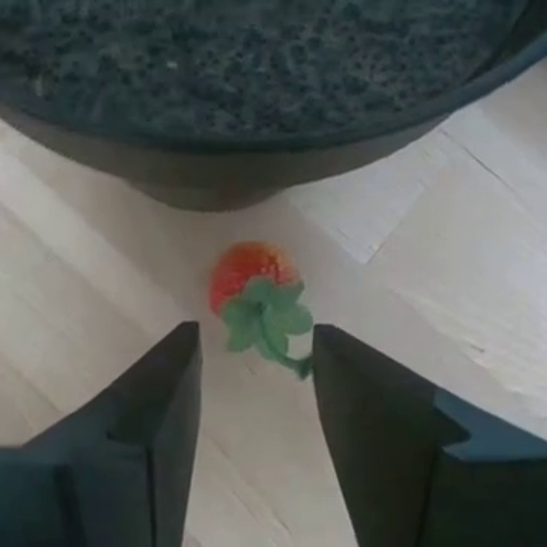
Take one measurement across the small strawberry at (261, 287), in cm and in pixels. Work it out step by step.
True size ≈ 3.3 cm
Endpoints: (261, 242), (261, 354)
Size in pixels = 354 - 242 = 112 px
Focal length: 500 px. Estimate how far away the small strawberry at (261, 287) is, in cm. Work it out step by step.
Distance = focal length · true size / size in pixels = 500 · 3.3 / 112 = 14.7 cm
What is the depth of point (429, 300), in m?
0.15
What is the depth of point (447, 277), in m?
0.15
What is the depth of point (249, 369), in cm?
14.9
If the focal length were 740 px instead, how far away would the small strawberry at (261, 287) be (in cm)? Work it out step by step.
Distance = focal length · true size / size in pixels = 740 · 3.3 / 112 = 21.8 cm
